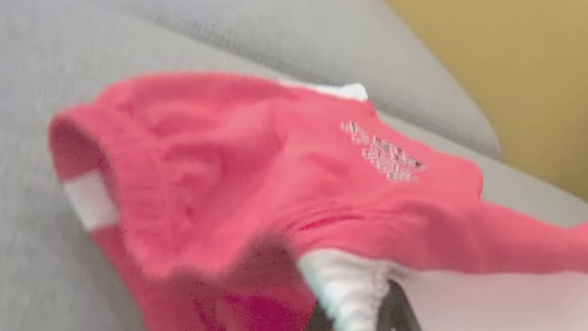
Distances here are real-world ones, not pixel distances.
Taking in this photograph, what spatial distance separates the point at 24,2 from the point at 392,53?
55.0 centimetres

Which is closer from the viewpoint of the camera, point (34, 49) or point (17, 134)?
point (17, 134)

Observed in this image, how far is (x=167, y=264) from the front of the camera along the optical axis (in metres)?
0.162

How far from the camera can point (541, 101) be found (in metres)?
0.821

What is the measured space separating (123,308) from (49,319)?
22 mm

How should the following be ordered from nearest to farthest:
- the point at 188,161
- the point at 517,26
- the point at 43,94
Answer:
the point at 188,161
the point at 43,94
the point at 517,26

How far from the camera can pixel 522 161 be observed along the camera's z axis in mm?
820

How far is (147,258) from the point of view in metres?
0.163

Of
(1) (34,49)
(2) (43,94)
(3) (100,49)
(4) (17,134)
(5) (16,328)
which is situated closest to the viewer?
(5) (16,328)

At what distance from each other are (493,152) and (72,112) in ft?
2.331

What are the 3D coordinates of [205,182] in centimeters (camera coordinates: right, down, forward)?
(-3.1, 0.6, 19.3)

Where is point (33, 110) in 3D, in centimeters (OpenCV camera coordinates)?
(-10.6, -2.1, 23.8)

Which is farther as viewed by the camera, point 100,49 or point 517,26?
point 517,26

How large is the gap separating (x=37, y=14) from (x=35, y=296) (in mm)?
207

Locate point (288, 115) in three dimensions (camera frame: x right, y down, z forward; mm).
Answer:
(-2, -21, 241)

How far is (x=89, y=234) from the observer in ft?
0.632

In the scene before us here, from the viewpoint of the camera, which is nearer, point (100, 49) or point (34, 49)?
point (34, 49)

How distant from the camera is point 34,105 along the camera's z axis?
0.243 m

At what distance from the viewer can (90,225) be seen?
0.188 m

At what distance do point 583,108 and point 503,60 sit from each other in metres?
0.209

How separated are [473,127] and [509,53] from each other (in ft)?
0.731

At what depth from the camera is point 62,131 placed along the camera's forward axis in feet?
0.635

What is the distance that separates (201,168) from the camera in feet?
0.640
